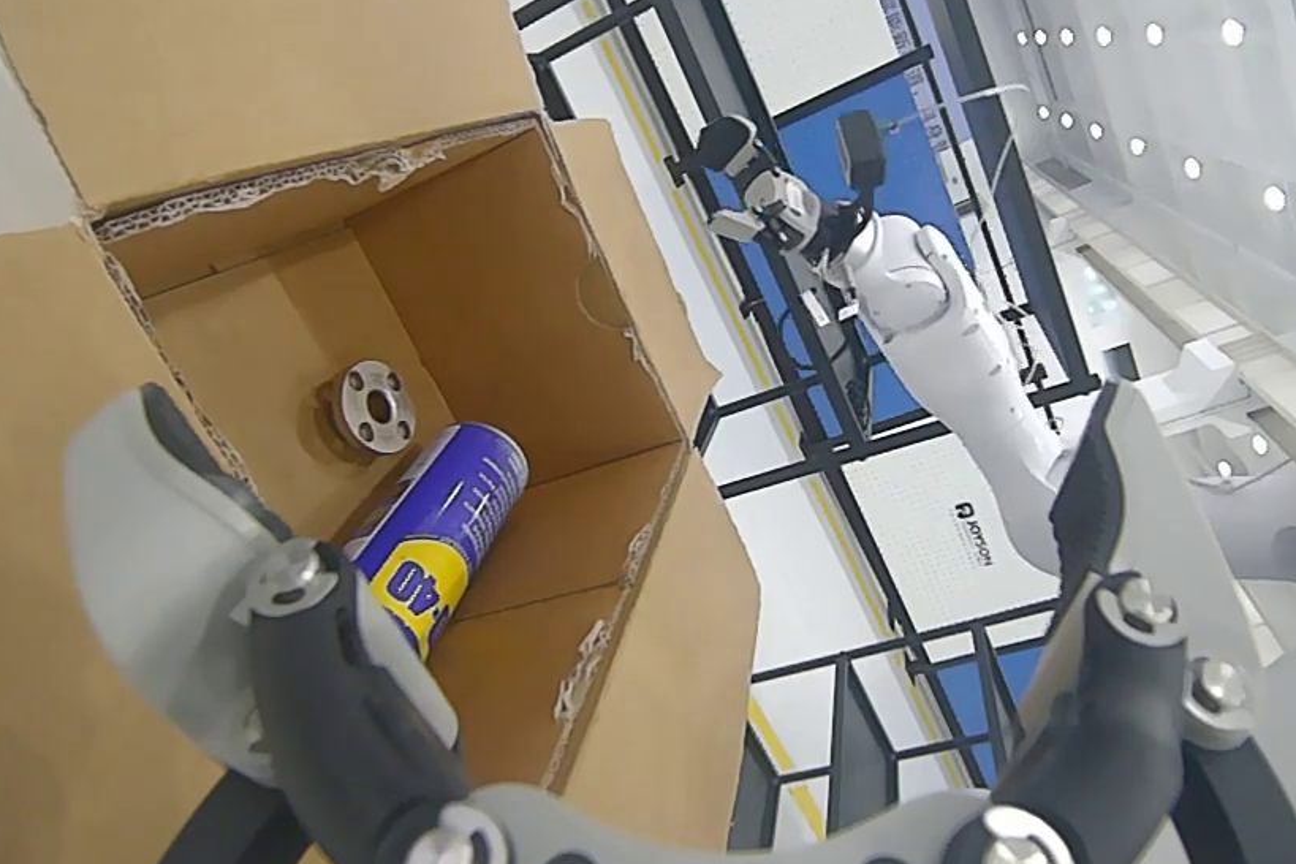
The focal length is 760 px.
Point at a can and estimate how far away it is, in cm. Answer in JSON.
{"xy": [429, 538], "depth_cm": 37.5}
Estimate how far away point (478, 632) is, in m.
0.372
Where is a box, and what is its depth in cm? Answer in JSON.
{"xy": [260, 40], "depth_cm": 23.2}
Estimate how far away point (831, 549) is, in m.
3.421
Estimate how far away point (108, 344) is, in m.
0.162
